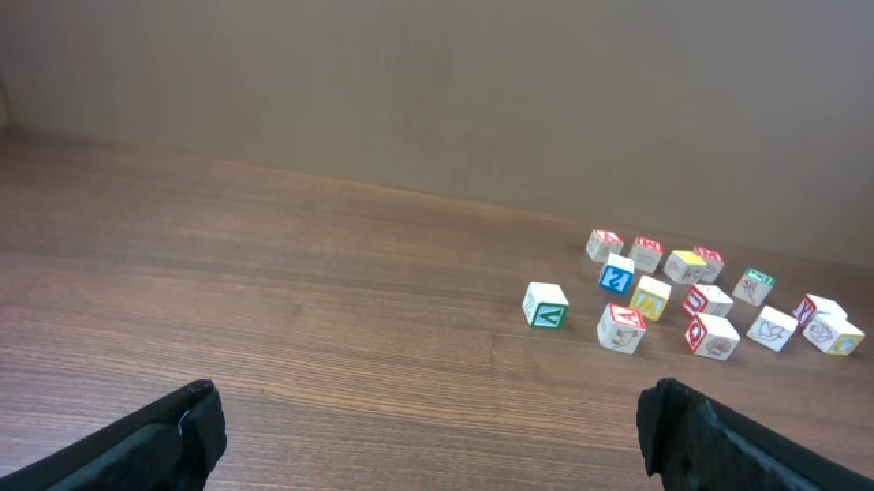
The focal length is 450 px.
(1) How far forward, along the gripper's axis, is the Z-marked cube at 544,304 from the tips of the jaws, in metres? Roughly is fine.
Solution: 0.26
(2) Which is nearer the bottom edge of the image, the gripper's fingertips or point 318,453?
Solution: point 318,453
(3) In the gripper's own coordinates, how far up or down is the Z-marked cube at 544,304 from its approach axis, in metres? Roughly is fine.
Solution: down by 0.15
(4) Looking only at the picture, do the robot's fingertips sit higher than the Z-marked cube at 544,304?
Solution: no
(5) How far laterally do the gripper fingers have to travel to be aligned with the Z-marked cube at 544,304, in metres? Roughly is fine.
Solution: right by 0.09
